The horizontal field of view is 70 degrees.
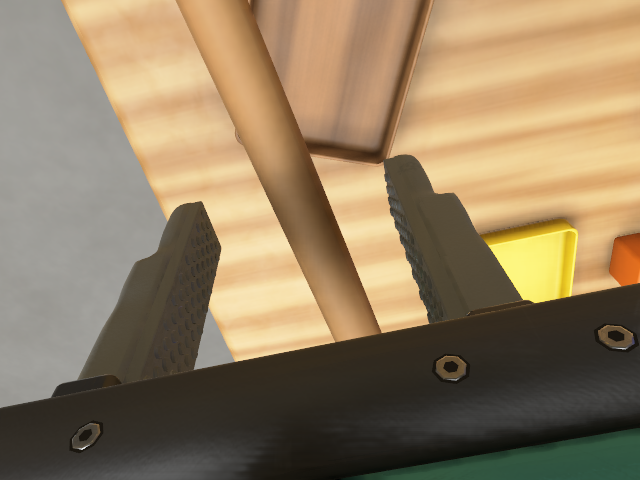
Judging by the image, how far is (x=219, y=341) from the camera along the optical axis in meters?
1.560

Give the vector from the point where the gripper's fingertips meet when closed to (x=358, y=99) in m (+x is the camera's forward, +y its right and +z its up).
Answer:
(0.231, 0.040, 0.107)

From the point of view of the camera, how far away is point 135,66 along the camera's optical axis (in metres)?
0.364

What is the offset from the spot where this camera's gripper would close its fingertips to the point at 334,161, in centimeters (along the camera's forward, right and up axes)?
(26.5, 2.1, 6.0)

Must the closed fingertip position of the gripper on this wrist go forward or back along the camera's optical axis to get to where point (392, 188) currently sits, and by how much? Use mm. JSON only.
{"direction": "back", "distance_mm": 22}

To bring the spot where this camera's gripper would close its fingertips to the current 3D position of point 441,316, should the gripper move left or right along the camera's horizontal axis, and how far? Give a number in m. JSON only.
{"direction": "right", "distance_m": 0.031}

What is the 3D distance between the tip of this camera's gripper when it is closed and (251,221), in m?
0.302

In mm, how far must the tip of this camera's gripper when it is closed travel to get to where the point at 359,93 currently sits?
257

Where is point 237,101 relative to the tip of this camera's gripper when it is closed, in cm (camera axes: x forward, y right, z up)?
(-2.4, -1.6, 2.7)

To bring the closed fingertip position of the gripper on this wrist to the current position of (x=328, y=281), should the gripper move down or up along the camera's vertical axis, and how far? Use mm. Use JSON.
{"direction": "down", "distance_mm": 26}

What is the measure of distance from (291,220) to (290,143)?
0.025 m

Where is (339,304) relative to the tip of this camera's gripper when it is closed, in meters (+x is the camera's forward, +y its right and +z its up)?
(0.006, 0.014, -0.034)

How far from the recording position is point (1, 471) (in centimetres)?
6.1

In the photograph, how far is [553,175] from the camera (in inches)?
17.13

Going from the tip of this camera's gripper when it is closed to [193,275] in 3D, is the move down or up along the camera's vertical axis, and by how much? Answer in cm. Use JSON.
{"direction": "down", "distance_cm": 2.1}

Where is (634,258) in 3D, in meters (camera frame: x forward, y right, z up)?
(0.449, 0.311, -0.018)

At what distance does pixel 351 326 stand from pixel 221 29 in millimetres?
103

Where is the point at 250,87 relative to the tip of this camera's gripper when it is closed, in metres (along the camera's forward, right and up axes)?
(-0.027, -0.012, 0.031)

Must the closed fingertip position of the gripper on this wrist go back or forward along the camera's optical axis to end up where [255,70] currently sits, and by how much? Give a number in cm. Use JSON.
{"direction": "back", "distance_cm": 2.7}
